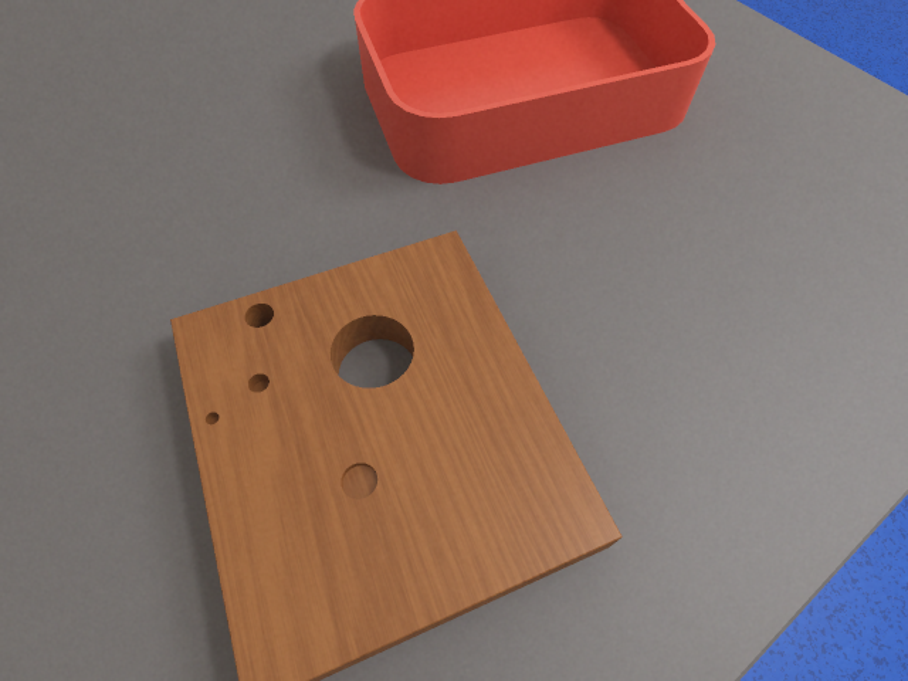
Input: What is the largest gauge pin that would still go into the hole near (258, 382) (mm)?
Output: 11 millimetres
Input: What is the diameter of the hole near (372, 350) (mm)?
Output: 47 millimetres
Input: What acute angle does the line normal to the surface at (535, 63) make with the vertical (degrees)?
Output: 0 deg
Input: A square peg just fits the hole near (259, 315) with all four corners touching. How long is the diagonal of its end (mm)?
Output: 17 millimetres
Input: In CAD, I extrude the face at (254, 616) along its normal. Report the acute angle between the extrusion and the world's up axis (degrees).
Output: 0 deg
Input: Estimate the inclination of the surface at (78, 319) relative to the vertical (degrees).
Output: 90 deg
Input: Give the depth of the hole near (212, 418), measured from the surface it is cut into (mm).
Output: 6 millimetres
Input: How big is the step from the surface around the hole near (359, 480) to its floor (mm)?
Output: 4 millimetres
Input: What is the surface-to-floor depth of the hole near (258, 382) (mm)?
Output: 9 millimetres
